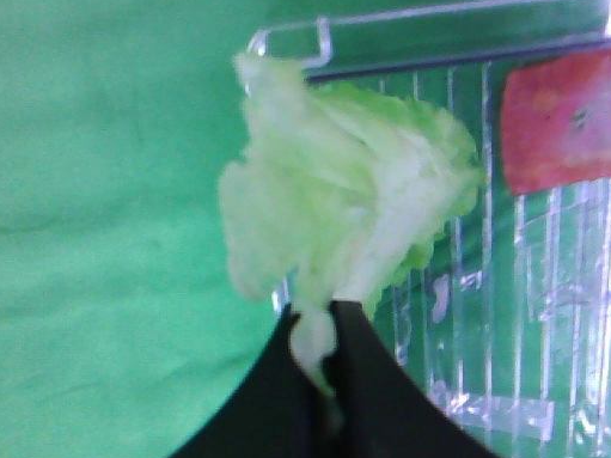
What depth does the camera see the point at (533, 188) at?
approx. 199 millimeters
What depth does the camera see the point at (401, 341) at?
approx. 226 millimeters
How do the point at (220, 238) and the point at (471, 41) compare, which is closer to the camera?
the point at (471, 41)
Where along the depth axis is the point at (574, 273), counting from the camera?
approx. 216 millimeters
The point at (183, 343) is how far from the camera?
approx. 227 millimeters
